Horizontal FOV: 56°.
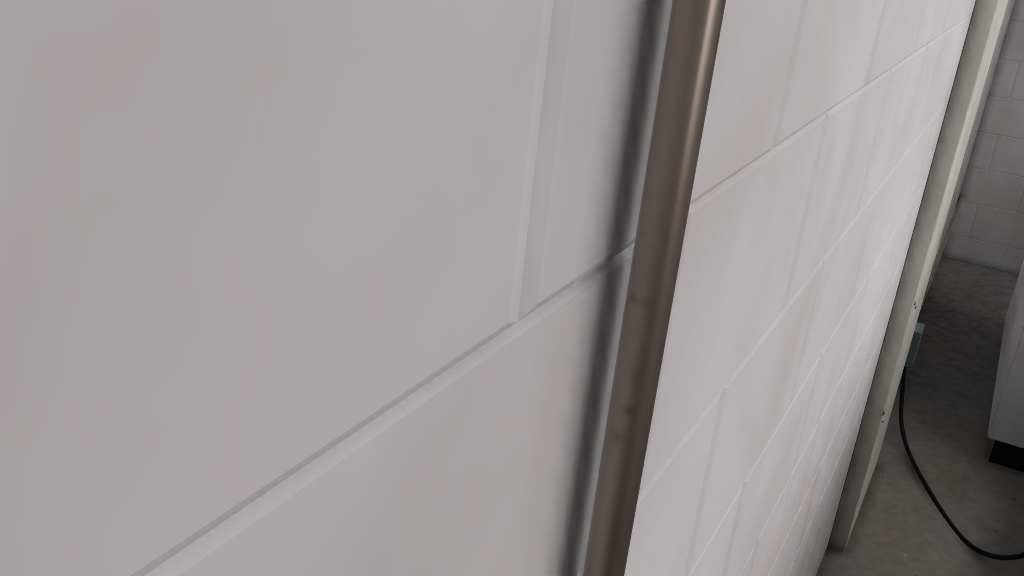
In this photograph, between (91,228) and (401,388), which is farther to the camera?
(401,388)

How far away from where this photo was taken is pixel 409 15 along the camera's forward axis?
0.26 metres

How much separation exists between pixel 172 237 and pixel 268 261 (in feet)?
0.11

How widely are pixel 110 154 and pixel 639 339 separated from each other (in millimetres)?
306

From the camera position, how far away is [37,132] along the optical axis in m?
0.17

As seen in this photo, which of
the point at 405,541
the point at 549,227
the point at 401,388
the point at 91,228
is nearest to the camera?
the point at 91,228

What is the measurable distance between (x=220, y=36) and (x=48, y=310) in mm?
65

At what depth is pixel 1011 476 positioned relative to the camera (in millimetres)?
3357

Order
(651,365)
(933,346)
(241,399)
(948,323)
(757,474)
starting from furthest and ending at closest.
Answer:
(948,323) > (933,346) > (757,474) > (651,365) > (241,399)

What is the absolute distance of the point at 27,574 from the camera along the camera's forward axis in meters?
0.19

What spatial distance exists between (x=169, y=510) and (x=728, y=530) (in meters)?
0.87

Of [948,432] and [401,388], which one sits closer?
[401,388]

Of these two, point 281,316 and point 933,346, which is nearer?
point 281,316

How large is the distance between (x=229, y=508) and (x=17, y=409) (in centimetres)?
7.6

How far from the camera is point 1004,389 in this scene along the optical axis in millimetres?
3313

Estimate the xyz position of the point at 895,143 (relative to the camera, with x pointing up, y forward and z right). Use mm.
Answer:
(225, 1493, 596)

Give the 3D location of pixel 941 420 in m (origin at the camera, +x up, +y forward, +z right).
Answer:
(-0.510, 3.696, 1.652)

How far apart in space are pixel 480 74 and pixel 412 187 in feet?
0.15

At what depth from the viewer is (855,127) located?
105.9cm

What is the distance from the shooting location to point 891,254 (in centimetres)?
205.8

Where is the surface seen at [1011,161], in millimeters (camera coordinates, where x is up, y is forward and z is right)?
(697, 5294, 2752)

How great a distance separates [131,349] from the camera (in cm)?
20.0

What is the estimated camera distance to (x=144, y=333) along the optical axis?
202 mm
